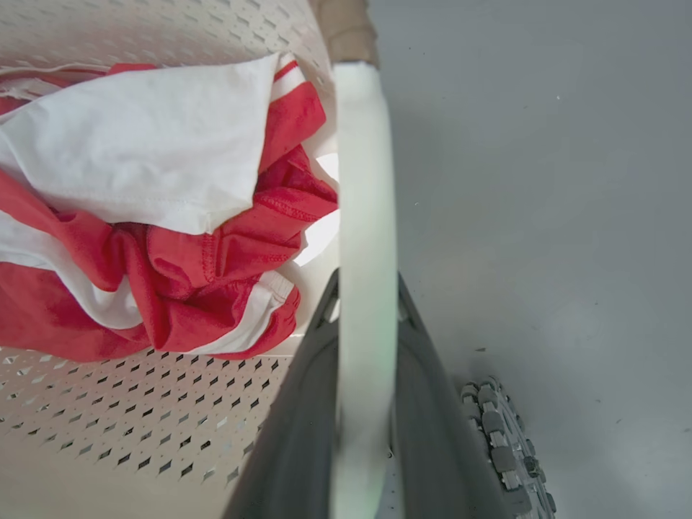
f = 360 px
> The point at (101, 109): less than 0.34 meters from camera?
yes
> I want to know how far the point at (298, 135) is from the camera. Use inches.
I'd say 8.1 inches.
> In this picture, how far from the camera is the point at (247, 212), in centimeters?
The point at (247, 212) sits about 21.0 centimeters away.
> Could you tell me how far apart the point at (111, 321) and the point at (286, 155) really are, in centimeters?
13.8 centimeters or so.
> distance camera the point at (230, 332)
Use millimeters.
It's 206 millimeters away.
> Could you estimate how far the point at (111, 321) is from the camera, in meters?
Estimated at 0.202 meters.
